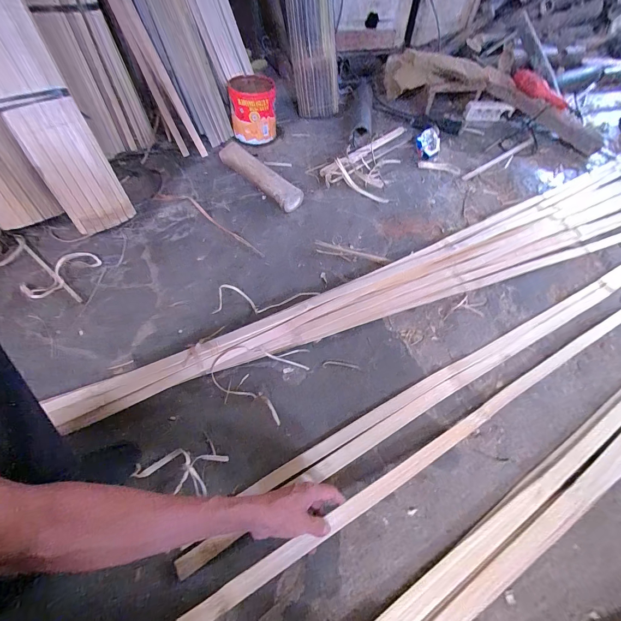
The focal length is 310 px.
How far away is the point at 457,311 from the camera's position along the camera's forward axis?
741 mm

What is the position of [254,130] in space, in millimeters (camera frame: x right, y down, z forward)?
(-196, -631, 1093)

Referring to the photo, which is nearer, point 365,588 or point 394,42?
point 365,588

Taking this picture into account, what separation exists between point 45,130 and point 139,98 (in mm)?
525

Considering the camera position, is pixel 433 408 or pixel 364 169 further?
pixel 364 169

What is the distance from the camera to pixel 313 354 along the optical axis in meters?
0.644

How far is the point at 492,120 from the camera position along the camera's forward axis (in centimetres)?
125.4

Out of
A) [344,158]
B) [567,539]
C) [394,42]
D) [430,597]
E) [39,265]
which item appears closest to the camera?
[430,597]

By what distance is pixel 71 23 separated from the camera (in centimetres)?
85.1

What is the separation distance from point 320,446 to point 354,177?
83.3cm

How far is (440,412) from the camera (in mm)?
595

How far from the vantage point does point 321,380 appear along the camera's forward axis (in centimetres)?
62.2

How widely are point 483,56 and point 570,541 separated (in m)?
1.924

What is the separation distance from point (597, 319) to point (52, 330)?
1.216 meters

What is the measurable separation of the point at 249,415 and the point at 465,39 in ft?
6.562

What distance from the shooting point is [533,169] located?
110.4 centimetres

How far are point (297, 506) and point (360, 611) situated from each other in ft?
0.586

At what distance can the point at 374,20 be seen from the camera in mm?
1330

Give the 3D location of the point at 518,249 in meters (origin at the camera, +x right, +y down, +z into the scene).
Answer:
(0.568, -0.168, 0.856)

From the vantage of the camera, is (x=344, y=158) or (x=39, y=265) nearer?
(x=39, y=265)

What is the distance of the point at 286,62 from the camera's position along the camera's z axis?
3.776 ft

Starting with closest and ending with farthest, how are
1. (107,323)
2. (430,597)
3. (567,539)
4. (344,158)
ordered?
1. (430,597)
2. (567,539)
3. (107,323)
4. (344,158)

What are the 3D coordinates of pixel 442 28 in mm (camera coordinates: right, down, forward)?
(593, -1271, 1406)
